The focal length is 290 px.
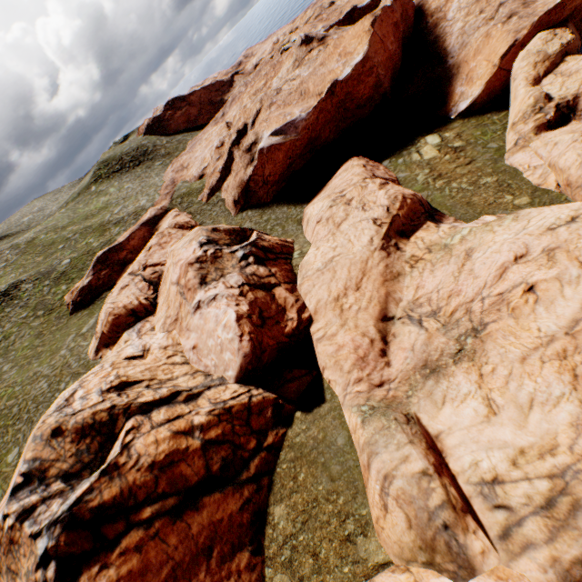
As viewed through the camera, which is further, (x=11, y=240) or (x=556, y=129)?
(x=11, y=240)

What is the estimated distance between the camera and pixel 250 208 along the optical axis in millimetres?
35281

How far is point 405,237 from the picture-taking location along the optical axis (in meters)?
20.7

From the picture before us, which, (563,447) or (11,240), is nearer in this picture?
(563,447)

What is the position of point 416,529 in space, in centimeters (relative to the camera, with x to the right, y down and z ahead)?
(471, 899, 1096)

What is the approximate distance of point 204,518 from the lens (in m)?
13.2

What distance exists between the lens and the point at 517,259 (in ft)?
43.3

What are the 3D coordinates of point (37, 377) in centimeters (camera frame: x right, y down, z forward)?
(-2291, 786, 2633)

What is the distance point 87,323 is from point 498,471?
3565 centimetres

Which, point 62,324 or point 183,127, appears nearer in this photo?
point 62,324

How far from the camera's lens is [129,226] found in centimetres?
4247

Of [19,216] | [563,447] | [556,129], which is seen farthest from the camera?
[19,216]

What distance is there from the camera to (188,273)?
2231cm

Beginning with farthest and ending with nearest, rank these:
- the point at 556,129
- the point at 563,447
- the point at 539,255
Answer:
1. the point at 556,129
2. the point at 539,255
3. the point at 563,447

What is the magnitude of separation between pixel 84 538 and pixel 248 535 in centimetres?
675

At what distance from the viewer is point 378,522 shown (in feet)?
40.5

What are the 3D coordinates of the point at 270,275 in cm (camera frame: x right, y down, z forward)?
(-150, -110, 2139)

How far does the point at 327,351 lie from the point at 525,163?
22206 millimetres

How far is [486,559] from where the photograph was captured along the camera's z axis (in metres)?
9.78

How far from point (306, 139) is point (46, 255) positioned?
42156mm

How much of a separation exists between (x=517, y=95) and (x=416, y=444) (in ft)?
101

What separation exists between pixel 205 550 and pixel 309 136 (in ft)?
120

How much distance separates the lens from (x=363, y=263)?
2028 centimetres
